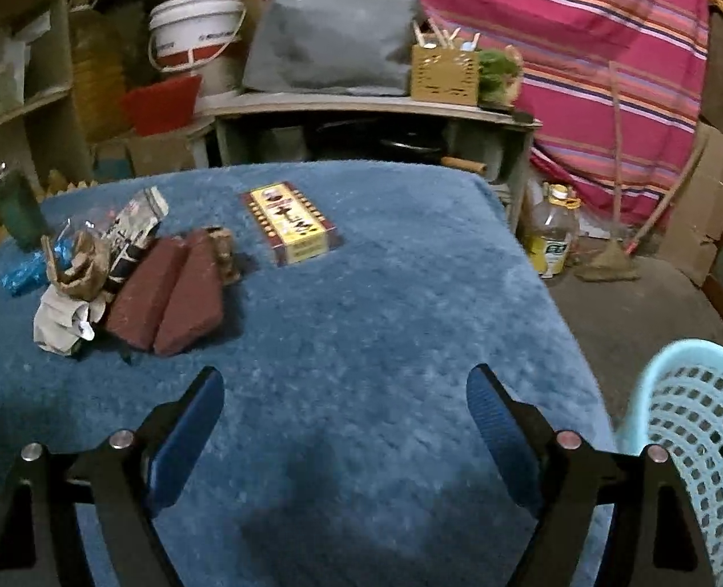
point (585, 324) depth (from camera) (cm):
93.4
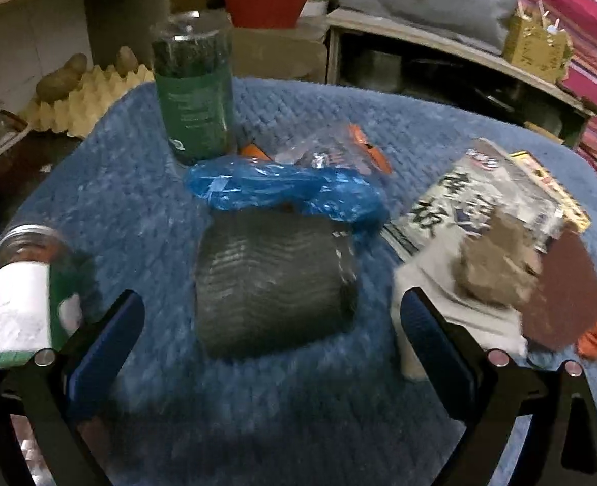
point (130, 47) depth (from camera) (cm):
54.3
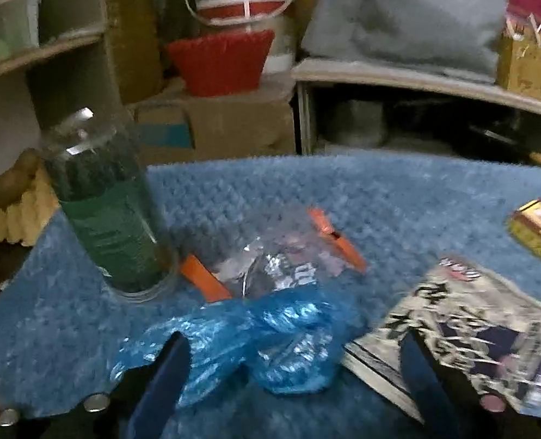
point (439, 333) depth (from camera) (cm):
14.8
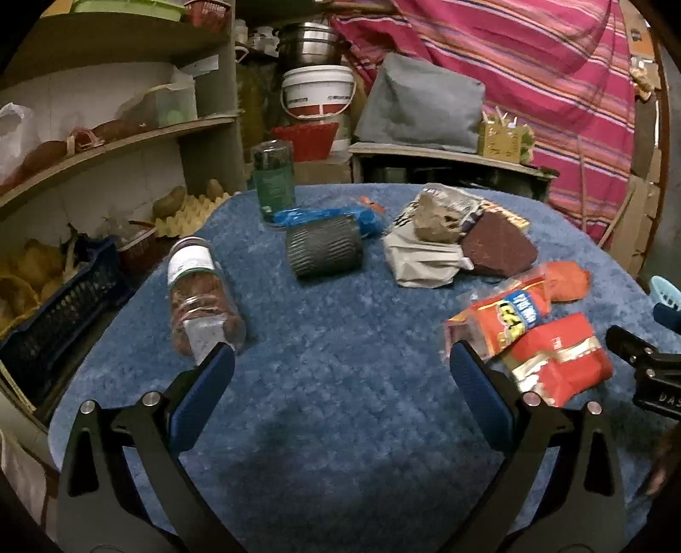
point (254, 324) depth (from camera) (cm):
21.4
